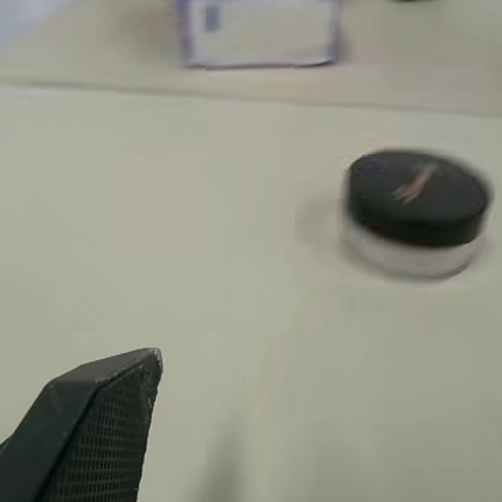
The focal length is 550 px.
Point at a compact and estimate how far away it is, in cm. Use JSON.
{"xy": [416, 206], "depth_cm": 18.8}
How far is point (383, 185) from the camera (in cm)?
19.7
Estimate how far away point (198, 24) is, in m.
0.329
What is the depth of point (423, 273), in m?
0.196
